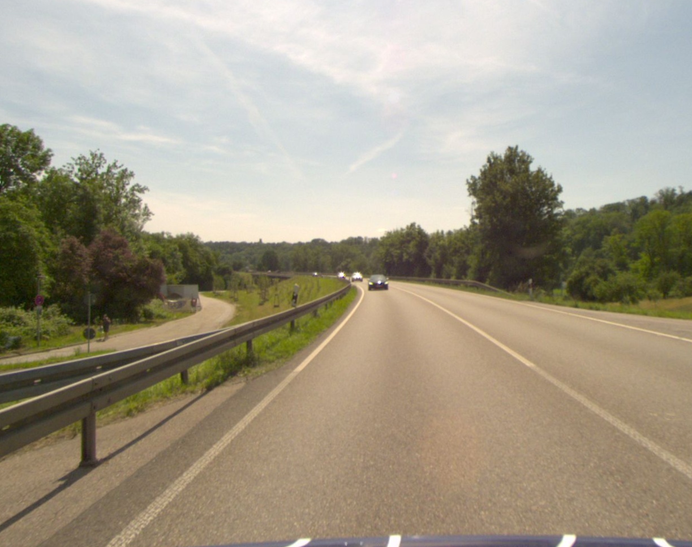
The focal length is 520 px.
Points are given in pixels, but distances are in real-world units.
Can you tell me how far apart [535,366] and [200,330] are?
37228mm

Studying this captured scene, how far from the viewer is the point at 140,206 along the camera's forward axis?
75.0 meters

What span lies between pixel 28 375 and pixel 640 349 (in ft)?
63.7

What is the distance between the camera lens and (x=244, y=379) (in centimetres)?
862

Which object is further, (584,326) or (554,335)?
(584,326)

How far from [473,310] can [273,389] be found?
14025mm

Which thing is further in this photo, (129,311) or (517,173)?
(129,311)

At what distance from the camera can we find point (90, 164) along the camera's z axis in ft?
232

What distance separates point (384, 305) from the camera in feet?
84.0

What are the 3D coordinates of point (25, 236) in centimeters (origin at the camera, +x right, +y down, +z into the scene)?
(-1866, -220, 3286)

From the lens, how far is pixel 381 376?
27.1 ft

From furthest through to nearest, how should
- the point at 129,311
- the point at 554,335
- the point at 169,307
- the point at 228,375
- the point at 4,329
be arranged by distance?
the point at 169,307 → the point at 129,311 → the point at 4,329 → the point at 554,335 → the point at 228,375

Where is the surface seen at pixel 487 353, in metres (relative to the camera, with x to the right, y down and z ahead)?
(2.84, 1.57, 9.79)

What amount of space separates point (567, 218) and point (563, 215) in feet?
1.28

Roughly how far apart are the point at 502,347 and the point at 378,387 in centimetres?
417

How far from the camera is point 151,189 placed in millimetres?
76149

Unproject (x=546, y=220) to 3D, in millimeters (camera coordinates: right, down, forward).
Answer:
(14747, -3849, 35841)

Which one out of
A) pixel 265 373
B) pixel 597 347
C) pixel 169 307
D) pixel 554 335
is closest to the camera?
pixel 265 373

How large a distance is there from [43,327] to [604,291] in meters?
65.5

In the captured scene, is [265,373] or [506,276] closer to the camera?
[265,373]

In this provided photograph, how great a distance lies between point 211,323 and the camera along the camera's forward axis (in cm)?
4828

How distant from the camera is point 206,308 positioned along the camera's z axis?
7431cm

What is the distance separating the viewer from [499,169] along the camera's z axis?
37.2 metres
